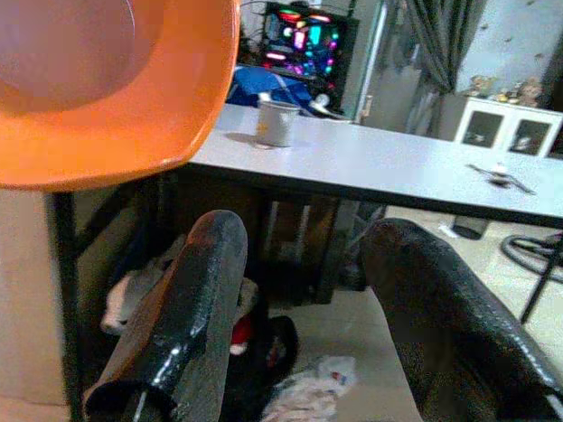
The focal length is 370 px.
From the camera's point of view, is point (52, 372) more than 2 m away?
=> no
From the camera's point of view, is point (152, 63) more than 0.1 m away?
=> yes
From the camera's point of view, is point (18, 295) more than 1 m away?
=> no
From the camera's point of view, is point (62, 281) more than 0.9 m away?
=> no
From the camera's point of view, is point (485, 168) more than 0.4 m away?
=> yes
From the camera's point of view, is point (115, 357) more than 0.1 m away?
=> no
